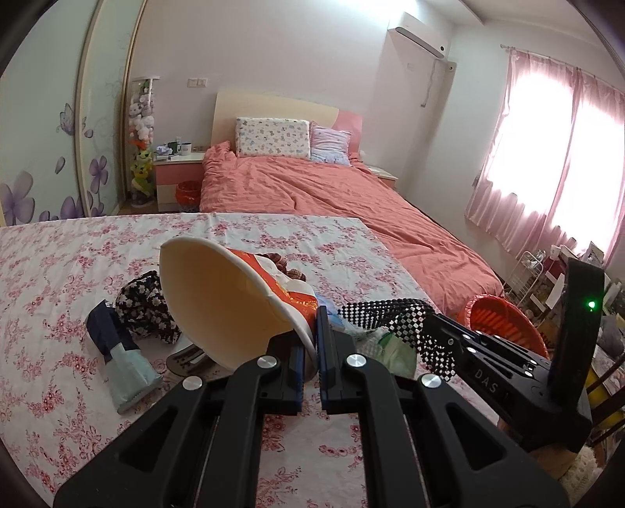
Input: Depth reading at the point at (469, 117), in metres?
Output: 2.11m.
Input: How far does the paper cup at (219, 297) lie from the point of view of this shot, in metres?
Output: 0.13m.
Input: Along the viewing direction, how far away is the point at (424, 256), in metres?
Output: 1.04m.
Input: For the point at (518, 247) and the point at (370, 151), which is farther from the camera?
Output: The point at (370, 151).
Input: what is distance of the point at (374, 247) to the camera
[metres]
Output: 0.47m.
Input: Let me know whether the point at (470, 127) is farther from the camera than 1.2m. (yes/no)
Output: Yes.
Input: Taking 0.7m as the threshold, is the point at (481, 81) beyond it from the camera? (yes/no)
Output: Yes.
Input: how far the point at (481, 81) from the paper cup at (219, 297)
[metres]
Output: 3.44m.
